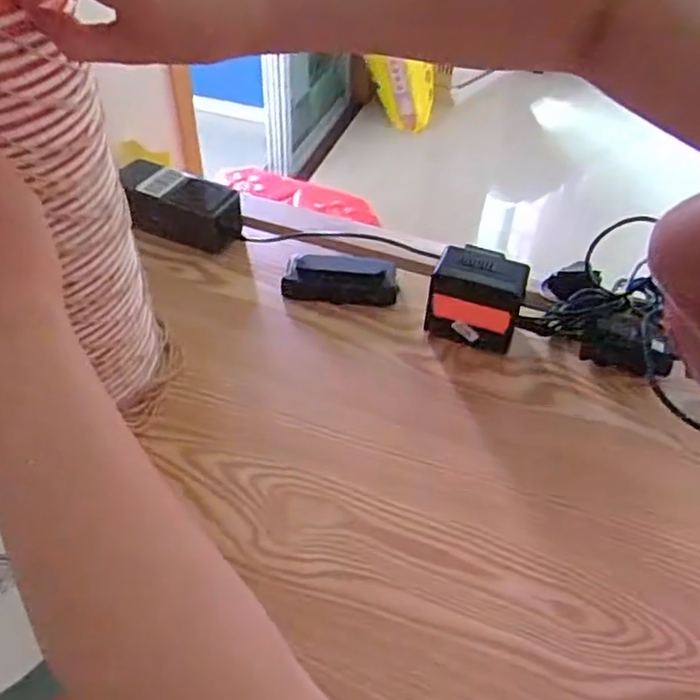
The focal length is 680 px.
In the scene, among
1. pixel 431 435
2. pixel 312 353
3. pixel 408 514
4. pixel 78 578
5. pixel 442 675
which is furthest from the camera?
pixel 312 353

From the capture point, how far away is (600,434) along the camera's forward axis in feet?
1.795

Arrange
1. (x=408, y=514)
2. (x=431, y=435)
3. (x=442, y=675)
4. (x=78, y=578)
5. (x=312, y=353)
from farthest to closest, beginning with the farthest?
(x=312, y=353), (x=431, y=435), (x=408, y=514), (x=442, y=675), (x=78, y=578)

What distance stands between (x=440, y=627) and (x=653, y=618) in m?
0.141

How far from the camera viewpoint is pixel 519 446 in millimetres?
537

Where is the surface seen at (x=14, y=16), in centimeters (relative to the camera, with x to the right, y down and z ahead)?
(-16.5, -16.3, 33.2)

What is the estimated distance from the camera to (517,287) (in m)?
0.565

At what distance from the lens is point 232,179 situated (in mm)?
1115

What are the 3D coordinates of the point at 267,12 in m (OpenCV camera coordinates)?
(-0.044, -0.181, 0.364)

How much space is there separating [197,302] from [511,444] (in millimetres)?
311

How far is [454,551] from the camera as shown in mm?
469

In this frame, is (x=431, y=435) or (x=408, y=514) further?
(x=431, y=435)

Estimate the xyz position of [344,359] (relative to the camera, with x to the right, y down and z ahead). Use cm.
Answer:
(-0.5, 0.9, 59.9)

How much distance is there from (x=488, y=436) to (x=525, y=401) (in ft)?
0.171

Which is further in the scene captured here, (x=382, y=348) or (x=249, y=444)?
(x=382, y=348)

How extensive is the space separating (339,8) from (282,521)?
0.328 m

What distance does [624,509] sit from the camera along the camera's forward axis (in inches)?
19.69

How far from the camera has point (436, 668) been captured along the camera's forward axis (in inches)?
16.46

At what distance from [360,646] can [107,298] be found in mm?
290

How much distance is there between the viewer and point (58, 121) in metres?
0.382

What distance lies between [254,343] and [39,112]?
280mm

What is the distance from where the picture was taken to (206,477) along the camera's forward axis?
497 mm

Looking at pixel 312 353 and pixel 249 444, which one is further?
pixel 312 353
